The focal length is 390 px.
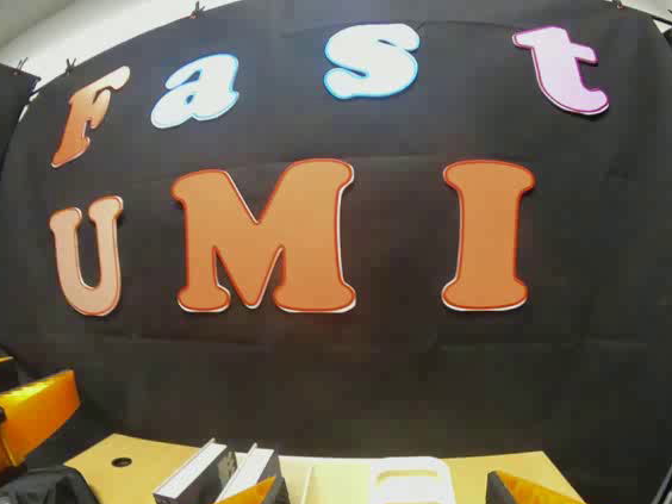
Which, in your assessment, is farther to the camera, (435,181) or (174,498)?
(435,181)

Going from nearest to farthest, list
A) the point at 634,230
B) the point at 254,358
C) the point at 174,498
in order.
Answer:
the point at 174,498 → the point at 634,230 → the point at 254,358

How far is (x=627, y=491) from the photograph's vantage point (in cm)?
52.5

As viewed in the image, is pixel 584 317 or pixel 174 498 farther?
pixel 584 317

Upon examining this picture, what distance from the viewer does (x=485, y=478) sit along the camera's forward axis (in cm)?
54.9

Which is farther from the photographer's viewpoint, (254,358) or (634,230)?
(254,358)

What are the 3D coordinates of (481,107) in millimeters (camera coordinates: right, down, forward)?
(237, -294, 591)

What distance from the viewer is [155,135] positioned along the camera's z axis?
74.0 centimetres

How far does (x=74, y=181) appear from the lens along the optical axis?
78.8 centimetres

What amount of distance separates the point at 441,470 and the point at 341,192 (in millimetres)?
496

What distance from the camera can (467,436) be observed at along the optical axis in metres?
0.626

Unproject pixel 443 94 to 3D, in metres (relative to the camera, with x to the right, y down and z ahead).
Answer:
(0.175, -0.321, 0.607)

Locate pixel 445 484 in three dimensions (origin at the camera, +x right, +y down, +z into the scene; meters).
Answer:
(0.119, 0.291, 0.344)

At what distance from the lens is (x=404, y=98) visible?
0.623 m

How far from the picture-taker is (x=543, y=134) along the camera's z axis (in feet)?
1.855

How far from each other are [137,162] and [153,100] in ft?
0.571

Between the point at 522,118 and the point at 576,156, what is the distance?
117 mm

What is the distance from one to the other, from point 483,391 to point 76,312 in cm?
94.5

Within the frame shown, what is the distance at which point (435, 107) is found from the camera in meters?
0.609

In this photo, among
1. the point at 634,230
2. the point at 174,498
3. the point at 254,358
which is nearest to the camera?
the point at 174,498

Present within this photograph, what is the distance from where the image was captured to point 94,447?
2.373 ft

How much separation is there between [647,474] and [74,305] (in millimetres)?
1465

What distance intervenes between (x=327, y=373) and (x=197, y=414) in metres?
0.338
